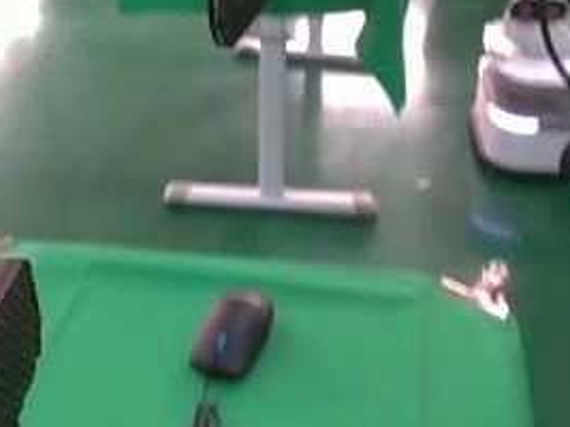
How far away does the mouse near (233,329) sit from the point where this was shot in metres? 0.82 m
Please estimate how far the mouse near (233,329) lies from pixel (470,321). Use metres. 0.23 m
At what distance from the camera does pixel (148,75) appear in metres? 3.04 m
Work out how far pixel (496,48) is from pixel (526,261). Use metres. 0.61 m
Does pixel (421,308) appear closer to the camera than pixel (526,261) in this picture? yes
What's the distance between pixel (148,75) and pixel (421,308) in metres? 2.27 m
